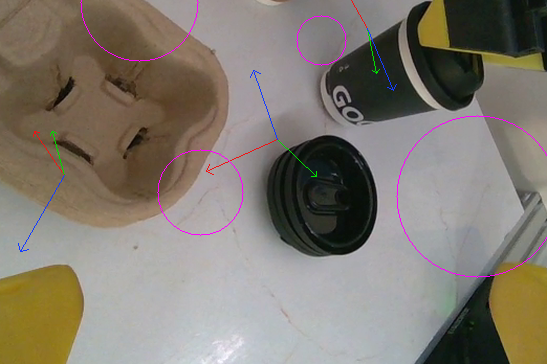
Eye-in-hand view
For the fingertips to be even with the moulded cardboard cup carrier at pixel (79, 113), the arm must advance 13.2 centimetres.
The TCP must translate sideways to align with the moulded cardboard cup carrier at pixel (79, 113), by 10.9 centimetres left.
